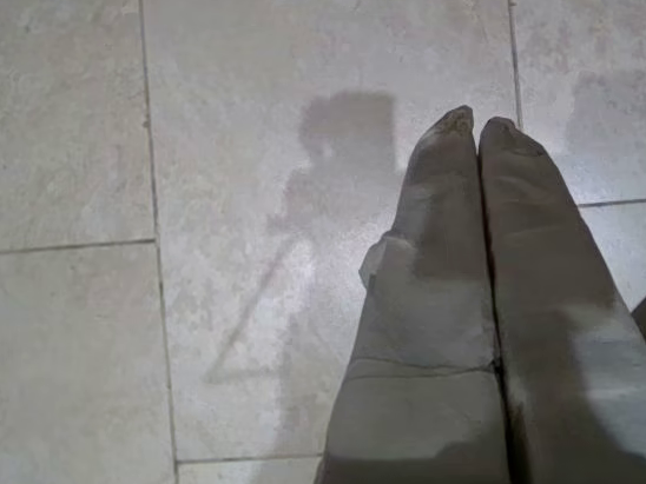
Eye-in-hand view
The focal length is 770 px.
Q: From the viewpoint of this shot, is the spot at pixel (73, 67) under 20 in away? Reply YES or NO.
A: NO
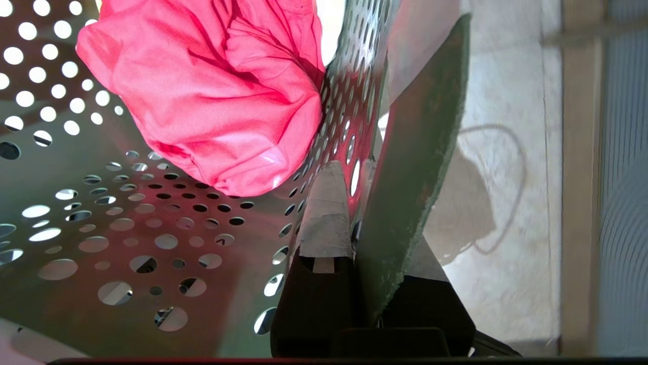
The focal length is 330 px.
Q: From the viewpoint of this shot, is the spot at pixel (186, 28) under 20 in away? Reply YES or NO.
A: YES
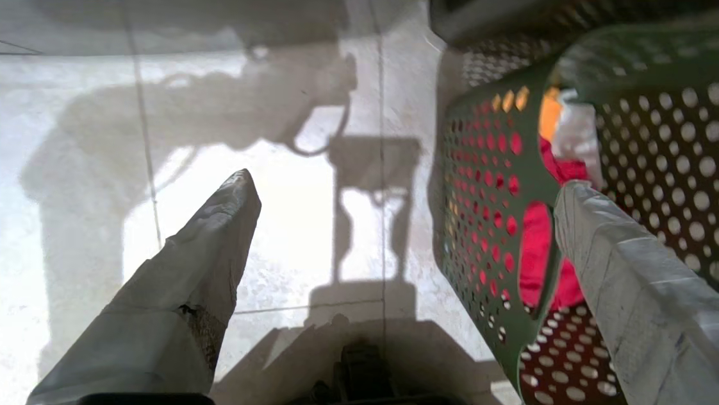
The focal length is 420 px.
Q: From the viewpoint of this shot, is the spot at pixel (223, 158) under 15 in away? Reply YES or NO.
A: NO
